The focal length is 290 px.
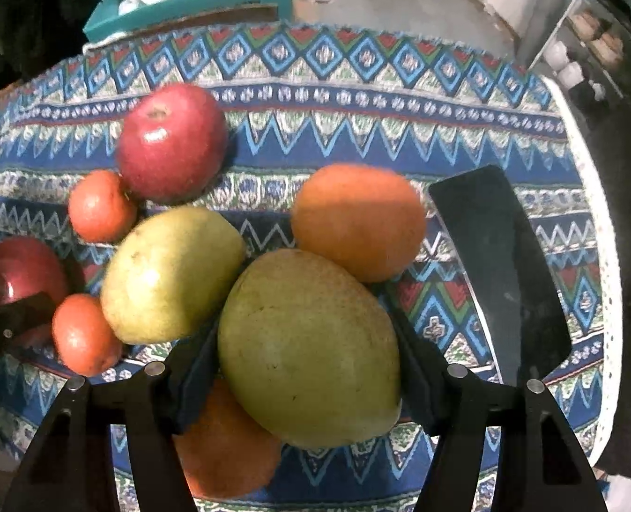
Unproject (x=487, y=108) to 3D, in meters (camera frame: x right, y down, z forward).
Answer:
(0.152, -0.126, 0.196)

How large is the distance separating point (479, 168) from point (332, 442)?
0.654 feet

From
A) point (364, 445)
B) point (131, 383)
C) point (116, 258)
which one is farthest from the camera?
point (364, 445)

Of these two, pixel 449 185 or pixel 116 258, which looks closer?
pixel 116 258

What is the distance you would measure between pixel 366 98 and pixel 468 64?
11.7 centimetres

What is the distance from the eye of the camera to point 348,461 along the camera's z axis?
132 millimetres

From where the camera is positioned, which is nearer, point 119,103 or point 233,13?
point 119,103

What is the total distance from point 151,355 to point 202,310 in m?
0.068

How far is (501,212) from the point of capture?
0.566 feet

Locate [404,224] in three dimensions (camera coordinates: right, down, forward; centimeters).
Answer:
(3.8, -1.3, 12.0)

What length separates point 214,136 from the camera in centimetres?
14.3

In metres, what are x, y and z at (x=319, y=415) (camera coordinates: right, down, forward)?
(0.001, 0.048, 0.078)

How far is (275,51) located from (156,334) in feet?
0.710

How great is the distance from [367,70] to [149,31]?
37.9 cm

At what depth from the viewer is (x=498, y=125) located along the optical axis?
0.192m

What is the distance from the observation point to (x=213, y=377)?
0.092 m

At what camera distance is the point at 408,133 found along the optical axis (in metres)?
0.193

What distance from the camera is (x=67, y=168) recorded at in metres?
0.166

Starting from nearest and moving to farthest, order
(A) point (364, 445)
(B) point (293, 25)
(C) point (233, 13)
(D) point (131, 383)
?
(D) point (131, 383) → (A) point (364, 445) → (B) point (293, 25) → (C) point (233, 13)

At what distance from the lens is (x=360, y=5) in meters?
0.792

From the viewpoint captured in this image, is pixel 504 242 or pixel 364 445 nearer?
pixel 364 445

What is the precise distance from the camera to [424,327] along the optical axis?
16.2 cm

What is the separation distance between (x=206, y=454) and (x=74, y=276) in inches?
6.42
